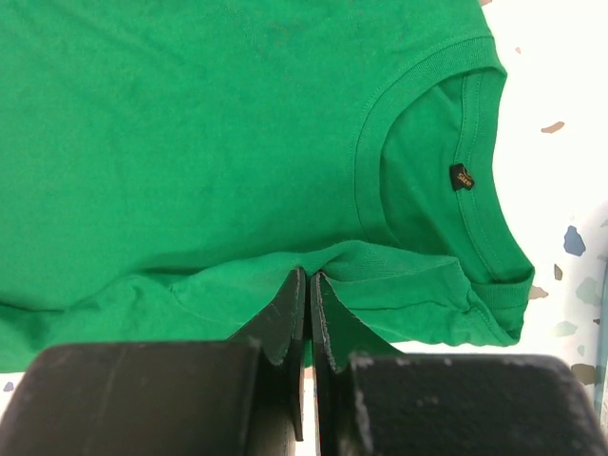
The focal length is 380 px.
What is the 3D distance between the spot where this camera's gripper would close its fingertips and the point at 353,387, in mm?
116

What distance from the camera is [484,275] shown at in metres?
0.261

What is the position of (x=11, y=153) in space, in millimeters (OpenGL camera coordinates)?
(-245, 66, -302)

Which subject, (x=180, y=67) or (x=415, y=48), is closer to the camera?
(x=415, y=48)

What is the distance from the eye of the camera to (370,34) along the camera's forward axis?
0.240 meters

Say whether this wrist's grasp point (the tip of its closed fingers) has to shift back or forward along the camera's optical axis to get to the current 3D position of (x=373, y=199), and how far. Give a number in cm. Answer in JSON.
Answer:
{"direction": "forward", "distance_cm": 11.1}

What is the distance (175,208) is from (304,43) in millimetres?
153

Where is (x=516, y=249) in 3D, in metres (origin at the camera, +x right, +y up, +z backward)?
(0.140, -0.011, -0.254)

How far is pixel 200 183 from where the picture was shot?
0.921 feet

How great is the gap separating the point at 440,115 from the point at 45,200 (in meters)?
0.315

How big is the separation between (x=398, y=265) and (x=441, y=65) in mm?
127

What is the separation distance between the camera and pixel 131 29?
0.870 ft

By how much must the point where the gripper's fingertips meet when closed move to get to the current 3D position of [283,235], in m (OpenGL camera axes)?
(-0.019, 0.017, -0.129)

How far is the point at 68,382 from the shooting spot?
0.032 meters

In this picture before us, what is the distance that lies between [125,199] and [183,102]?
0.295 ft

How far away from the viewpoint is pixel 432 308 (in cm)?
25.5

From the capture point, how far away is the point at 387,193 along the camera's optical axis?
0.854 feet

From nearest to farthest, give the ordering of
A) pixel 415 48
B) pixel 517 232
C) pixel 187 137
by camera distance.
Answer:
pixel 415 48
pixel 517 232
pixel 187 137

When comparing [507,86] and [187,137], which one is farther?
[187,137]

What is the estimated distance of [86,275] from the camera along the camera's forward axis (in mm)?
313

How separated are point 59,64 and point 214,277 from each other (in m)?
0.200

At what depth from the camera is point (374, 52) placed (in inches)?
9.53

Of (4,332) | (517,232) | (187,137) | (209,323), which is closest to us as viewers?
(517,232)

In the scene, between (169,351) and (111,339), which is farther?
(111,339)

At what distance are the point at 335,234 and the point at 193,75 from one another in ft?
0.501

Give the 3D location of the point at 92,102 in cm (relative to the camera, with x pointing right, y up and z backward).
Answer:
(-16.7, 10.0, -28.1)

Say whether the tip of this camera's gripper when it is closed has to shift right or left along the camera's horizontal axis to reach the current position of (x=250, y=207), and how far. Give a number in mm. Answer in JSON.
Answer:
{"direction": "left", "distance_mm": 44}
